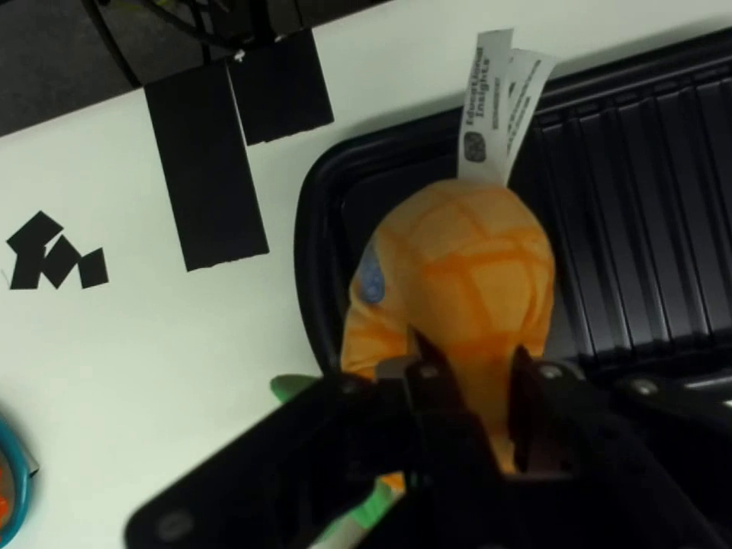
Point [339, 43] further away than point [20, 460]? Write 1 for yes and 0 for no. 0
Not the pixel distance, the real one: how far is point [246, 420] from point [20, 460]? Estimated: 14.5 cm.
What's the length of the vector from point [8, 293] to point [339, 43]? ~24.7 cm
